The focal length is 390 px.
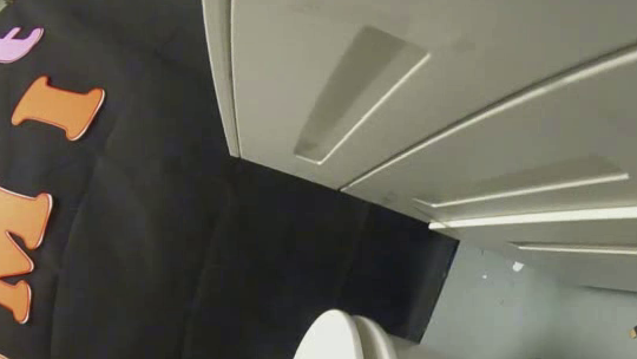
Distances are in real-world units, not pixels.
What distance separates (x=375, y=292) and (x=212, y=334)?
504 mm

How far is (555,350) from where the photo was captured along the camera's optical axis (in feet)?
1.616

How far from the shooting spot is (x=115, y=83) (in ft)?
3.123

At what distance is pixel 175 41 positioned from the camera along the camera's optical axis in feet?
3.250

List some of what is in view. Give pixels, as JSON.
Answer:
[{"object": "white panelled door", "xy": [484, 49]}]

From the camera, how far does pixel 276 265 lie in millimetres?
1033

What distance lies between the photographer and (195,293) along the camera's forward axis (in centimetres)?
97.5

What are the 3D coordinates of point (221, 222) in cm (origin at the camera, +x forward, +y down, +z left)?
(100.4, 11.8, 26.0)

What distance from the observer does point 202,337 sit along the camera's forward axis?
970 millimetres

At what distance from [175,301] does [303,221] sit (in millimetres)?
436

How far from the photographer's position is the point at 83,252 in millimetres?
907

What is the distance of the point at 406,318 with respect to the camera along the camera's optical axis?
1119 mm

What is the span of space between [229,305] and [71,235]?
513 mm

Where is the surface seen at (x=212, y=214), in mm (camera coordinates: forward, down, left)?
(1000, 92, 280)

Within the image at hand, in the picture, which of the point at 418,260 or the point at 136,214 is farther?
the point at 418,260

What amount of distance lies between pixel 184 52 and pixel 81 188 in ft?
1.596
